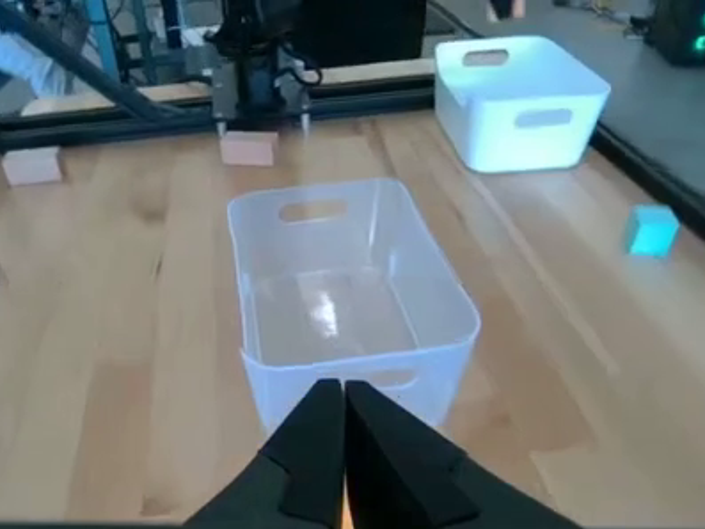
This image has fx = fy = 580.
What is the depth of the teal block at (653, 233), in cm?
50.0
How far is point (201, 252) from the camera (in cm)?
53.7
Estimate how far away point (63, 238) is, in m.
0.569
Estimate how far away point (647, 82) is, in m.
2.976
